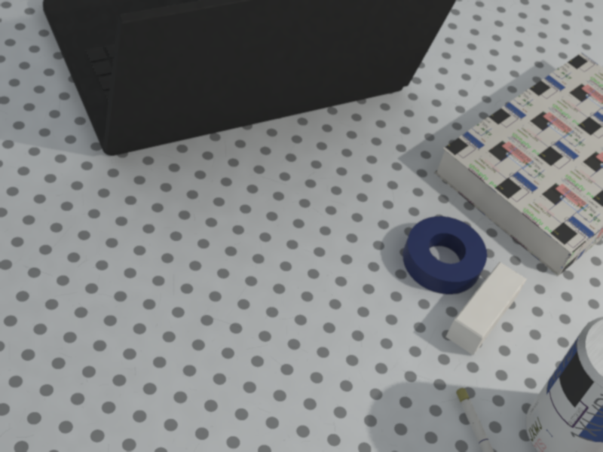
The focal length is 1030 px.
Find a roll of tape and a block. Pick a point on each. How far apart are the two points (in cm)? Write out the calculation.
Roll of tape: at (437, 270), depth ≈ 85.6 cm
Block: at (485, 308), depth ≈ 82.7 cm
Offset across the image ≈ 4.6 cm
Depth offset = 85.6 - 82.7 = 2.9 cm
Total distance = √(offset across the image² + depth offset²) = √(4.6² + 2.9²) = 5.4 cm
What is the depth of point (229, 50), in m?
0.819
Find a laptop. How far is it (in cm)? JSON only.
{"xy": [232, 60], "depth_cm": 83.5}
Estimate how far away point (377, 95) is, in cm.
99.4
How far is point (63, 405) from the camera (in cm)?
75.4
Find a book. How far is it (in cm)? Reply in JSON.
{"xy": [539, 165], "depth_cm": 92.5}
